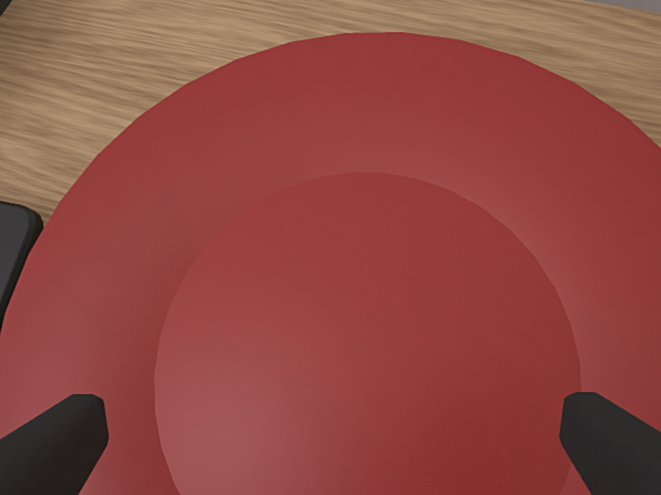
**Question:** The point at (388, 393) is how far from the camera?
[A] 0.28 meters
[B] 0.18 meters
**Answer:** B

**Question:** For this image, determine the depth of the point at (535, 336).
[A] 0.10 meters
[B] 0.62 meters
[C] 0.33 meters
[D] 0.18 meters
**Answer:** D

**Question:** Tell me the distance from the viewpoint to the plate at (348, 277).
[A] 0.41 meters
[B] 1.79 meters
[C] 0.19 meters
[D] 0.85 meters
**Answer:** C

